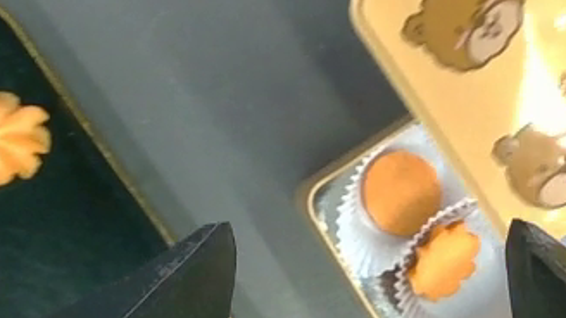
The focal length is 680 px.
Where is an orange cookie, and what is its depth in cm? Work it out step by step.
Location: (401, 190)
Endpoints: (373, 219), (429, 162)
Apparent size = sqrt((429 - 373)^2 + (219 - 162)^2) = 80 px
Real size ≈ 4.1 cm
Distance = focal length * real size / apparent size = 680 * 4.1 / 80 = 34.8 cm
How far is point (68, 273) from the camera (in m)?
0.316
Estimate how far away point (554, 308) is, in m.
0.109
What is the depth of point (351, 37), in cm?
35.5
